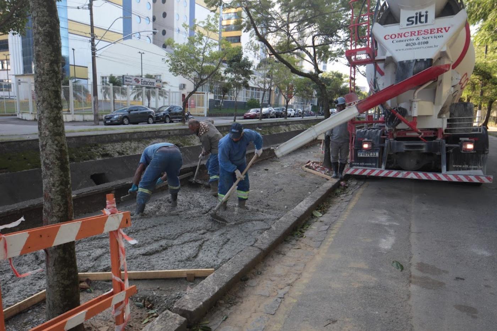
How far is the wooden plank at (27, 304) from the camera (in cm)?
283.2
